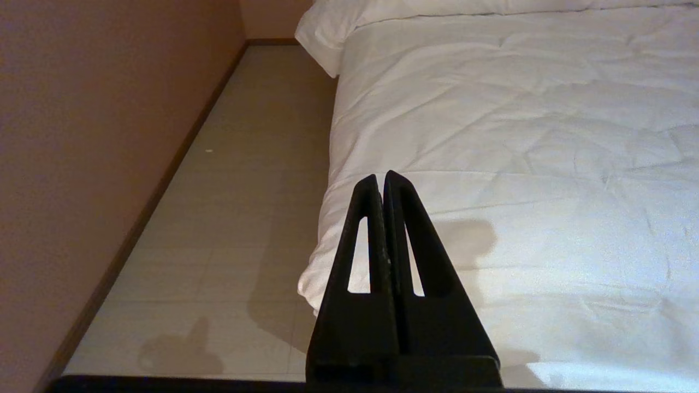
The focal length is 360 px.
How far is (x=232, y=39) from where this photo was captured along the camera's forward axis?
203.7cm

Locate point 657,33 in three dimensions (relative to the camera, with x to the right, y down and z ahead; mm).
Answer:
(779, -428, 892)

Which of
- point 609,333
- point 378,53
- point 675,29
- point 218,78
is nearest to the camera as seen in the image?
point 609,333

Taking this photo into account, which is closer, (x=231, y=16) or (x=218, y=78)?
(x=218, y=78)

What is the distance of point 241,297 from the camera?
101.9 centimetres

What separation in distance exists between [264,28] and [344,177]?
2203 mm

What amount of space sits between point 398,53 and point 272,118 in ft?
3.132

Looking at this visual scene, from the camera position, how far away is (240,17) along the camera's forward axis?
216.1 cm

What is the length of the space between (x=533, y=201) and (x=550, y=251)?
0.239 feet

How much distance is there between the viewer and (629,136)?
0.553 meters

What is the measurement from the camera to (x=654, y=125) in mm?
576

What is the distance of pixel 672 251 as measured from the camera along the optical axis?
15.99 inches

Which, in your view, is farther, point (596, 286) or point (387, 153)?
point (387, 153)

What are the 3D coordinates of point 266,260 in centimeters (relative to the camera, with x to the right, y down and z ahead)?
(-26.1, 18.3, 110.7)

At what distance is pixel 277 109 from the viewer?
5.546ft

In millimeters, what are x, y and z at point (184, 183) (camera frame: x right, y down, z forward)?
(-633, -68, 1358)

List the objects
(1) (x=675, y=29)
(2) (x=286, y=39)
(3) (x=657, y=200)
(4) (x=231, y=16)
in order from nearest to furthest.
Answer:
(3) (x=657, y=200) < (1) (x=675, y=29) < (4) (x=231, y=16) < (2) (x=286, y=39)

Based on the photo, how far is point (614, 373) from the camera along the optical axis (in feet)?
1.156

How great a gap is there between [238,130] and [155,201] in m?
0.489

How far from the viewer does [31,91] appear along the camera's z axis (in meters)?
0.802

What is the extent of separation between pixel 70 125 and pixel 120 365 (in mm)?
629

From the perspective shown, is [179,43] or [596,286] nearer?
[596,286]

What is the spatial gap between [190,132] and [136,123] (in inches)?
14.62
